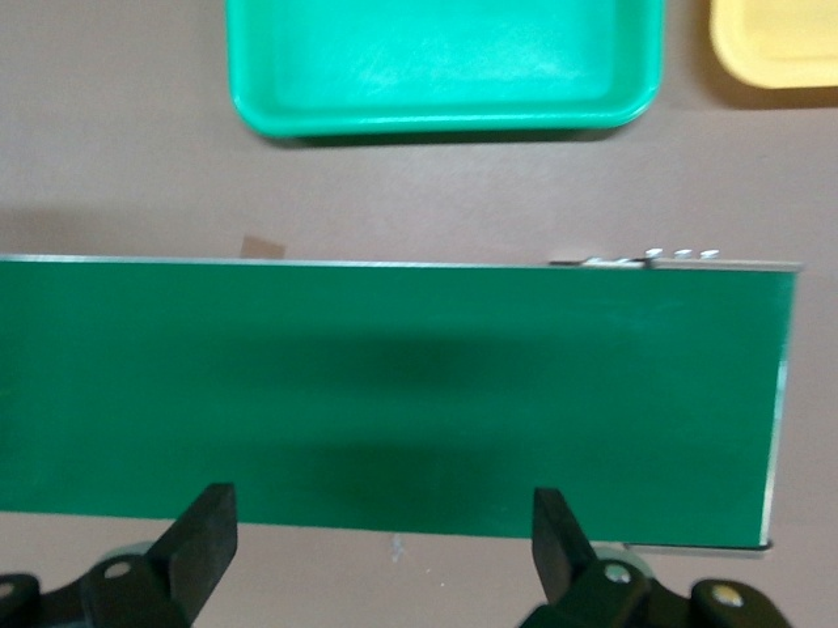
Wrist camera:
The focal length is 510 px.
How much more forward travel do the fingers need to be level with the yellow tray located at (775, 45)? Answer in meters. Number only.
0.159
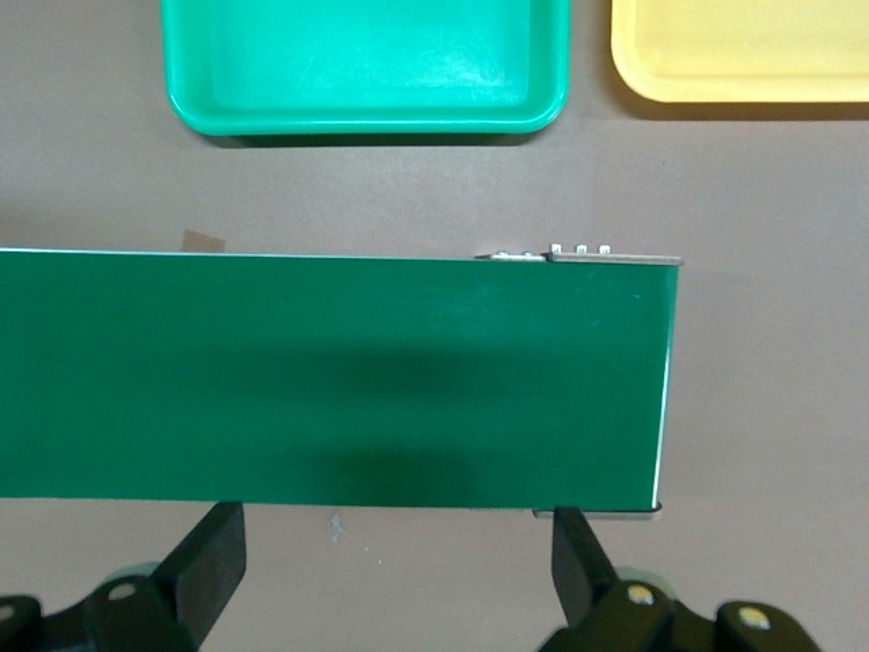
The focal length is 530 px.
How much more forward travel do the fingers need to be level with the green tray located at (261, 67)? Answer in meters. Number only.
0.211
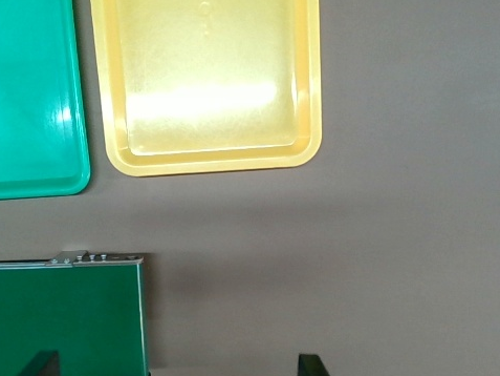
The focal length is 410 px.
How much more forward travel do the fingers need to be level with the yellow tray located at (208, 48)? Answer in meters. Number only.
0.368
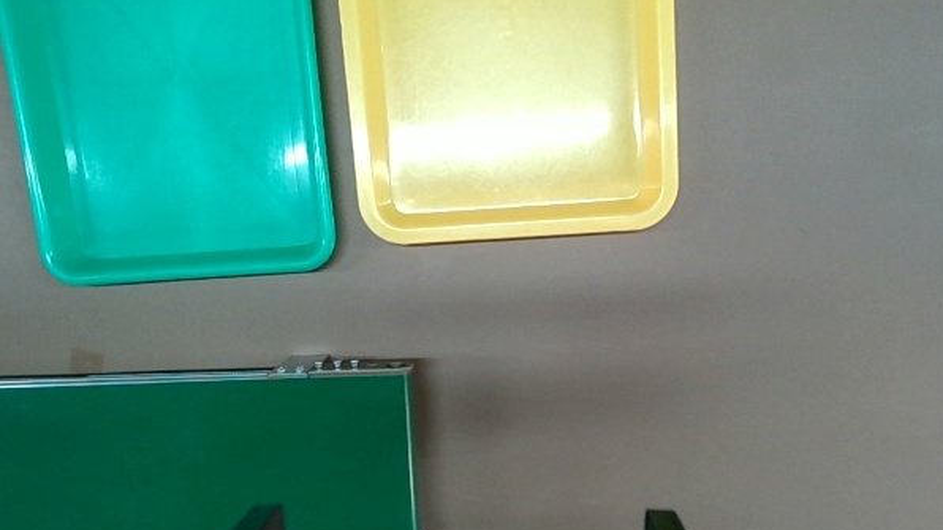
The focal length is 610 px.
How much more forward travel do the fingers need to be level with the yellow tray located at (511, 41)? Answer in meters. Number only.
0.378
